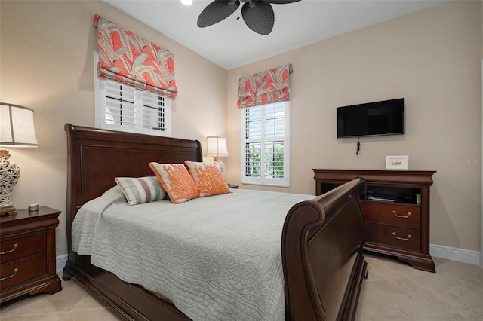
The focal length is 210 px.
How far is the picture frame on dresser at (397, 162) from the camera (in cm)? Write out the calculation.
Edge pixels: (385, 162), (408, 162)
Real span ~ 28.1 cm
Span in pixels = 408 - 385 = 23 px
Distance from the camera = focal length * real span / span in pixels = 210 * 28.1 / 23 = 256.6 cm
